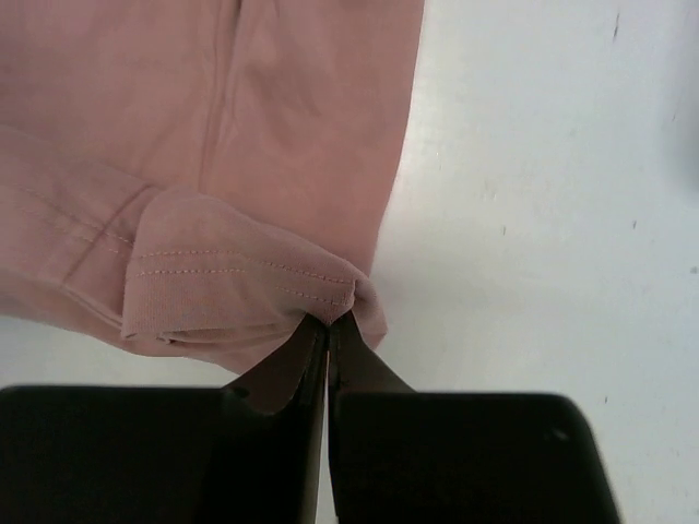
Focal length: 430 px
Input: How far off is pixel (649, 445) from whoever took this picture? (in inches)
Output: approximately 11.2 in
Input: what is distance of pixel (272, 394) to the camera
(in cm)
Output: approximately 7.5 cm
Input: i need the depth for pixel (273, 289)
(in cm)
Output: approximately 14.3 cm
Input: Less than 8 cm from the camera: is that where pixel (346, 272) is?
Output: no
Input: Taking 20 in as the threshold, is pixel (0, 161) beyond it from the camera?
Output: no
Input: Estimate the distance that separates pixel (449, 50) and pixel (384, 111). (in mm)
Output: approximately 50 mm
